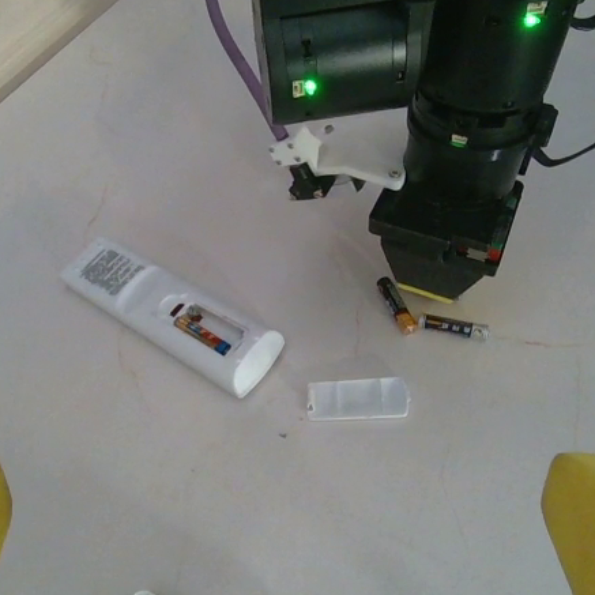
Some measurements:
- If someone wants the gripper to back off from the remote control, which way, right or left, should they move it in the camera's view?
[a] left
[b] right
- [b]
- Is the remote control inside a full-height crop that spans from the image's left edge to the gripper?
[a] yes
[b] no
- [a]
